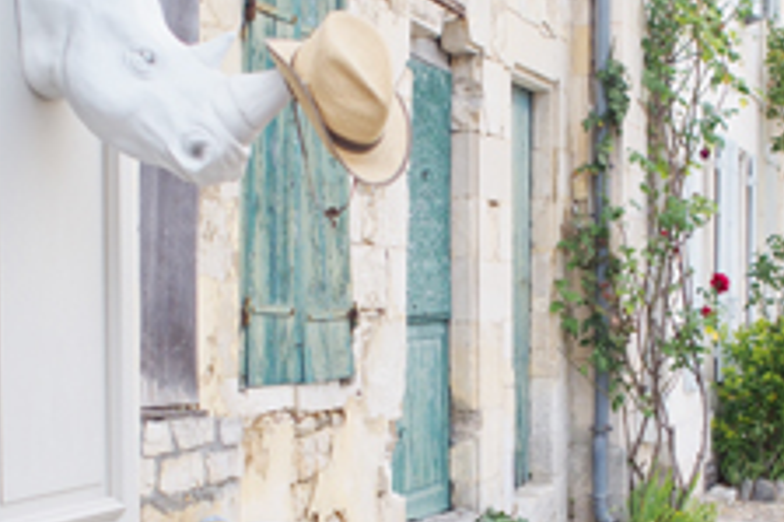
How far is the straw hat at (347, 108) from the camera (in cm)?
276.4
